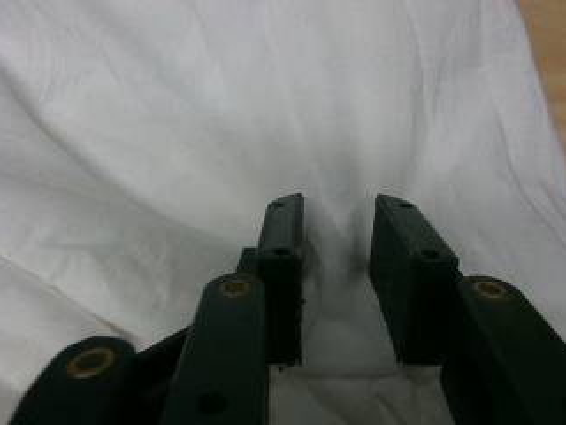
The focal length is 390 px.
> Does point (x=513, y=243) appear deeper in the image than point (x=421, y=94)? Write 1 for yes and 0 for no.
0
> Give an estimate of the distance between point (x=190, y=131) and point (x=322, y=22).
Approximately 2.9 inches
> Please determine whether point (x=190, y=131) is closer to the camera than point (x=430, y=216). Write 1 for yes and 0 for no.
0
> Find the distance between point (x=213, y=73) and the camera.
Approximately 5.5 inches
> Please give distance of point (x=524, y=188) from point (x=430, y=216).
Approximately 1.7 inches
> When you look at this picture and think about how far things are from the camera, which would you say is nearer, point (x=322, y=22) or point (x=524, y=188)?
Point (x=524, y=188)
